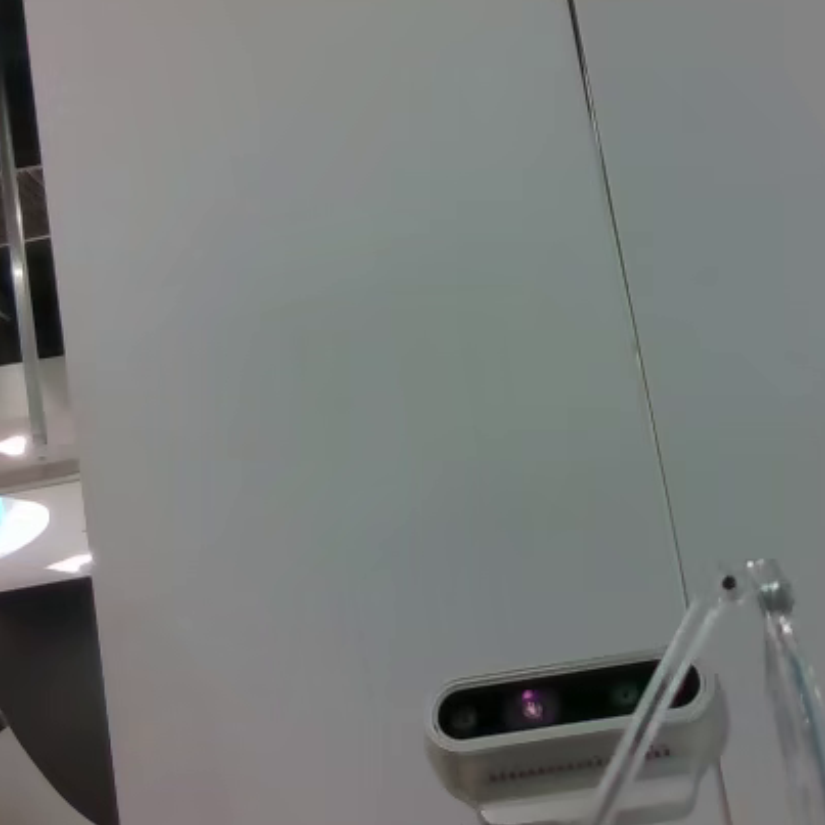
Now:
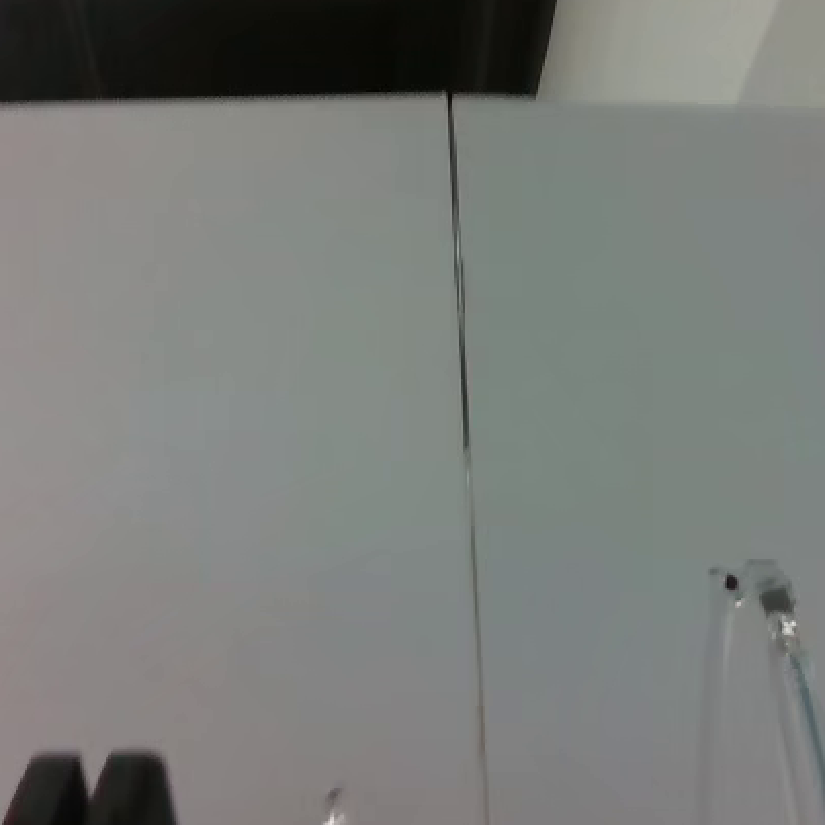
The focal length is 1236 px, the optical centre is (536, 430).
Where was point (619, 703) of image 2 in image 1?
[786, 365]
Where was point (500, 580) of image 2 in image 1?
[650, 261]
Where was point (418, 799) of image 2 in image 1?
[602, 481]
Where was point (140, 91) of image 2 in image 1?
out of view
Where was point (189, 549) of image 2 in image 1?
[342, 276]
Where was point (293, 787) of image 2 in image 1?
[484, 485]
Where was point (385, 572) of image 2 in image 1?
[535, 270]
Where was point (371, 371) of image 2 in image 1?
[485, 59]
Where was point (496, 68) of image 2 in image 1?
out of view
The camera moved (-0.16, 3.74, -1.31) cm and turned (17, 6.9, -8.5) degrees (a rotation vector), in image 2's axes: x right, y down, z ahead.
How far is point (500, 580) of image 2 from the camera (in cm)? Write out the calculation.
Match in image 1: (650, 261)
Lens distortion: small
With the camera's turn undone = (650, 261) rotated by (-17, -6.9, 8.5) degrees = (497, 637)
Disparity in y = 637 - 580 = 57 px
Pixels from centre = 637 - 430 = 207 px
Depth = (focal length * move down - pixels from centre * move ahead) / disparity = (1236 * 3.74 - 207 * (-1.31)) / 57 = (4622.64 - (-271.17)) / 57 = 4893.81 / 57 = 85.9 cm
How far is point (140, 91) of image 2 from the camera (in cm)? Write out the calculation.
Match in image 1: out of view, so can't triangulate
Estimated depth: about 364.5 cm
